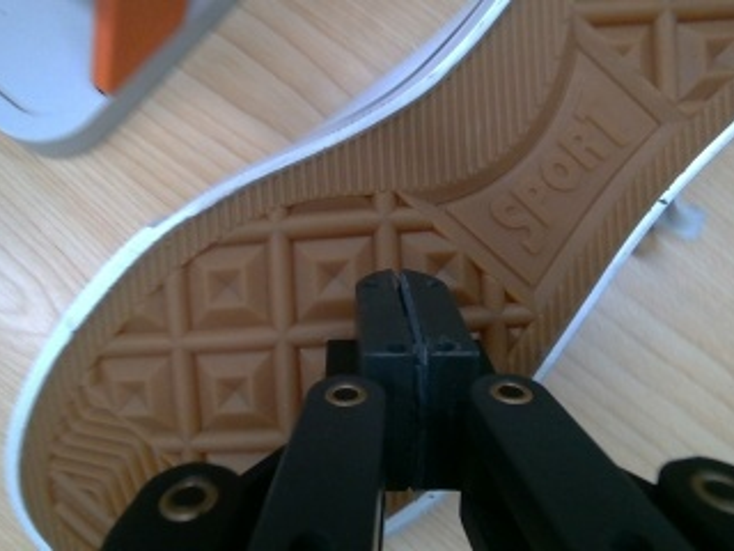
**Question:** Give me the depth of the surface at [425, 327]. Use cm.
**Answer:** 8.5 centimeters

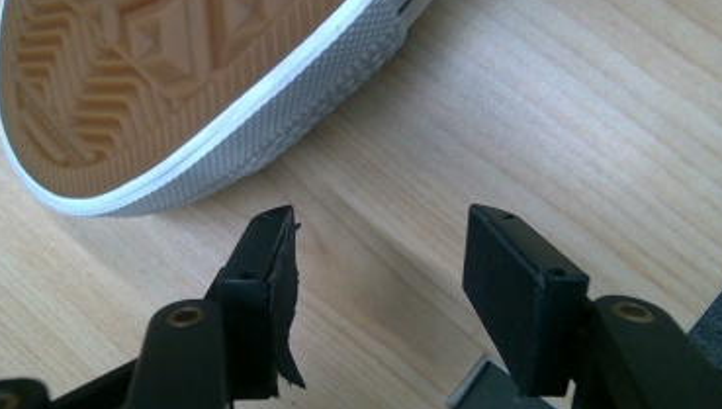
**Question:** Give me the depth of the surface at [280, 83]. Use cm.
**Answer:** 7.8 centimeters

